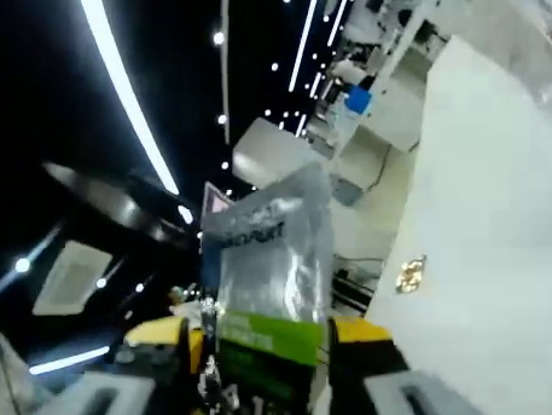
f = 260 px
> Judge whether the spot at x=60, y=288 lies more than 1 meter away from the camera. Return a boolean.
true
> Is the spot at x=189, y=166 or the spot at x=460, y=194 the nearer one?
the spot at x=460, y=194
> How far does the camera sit from the spot at x=396, y=196?
approximately 2.53 meters
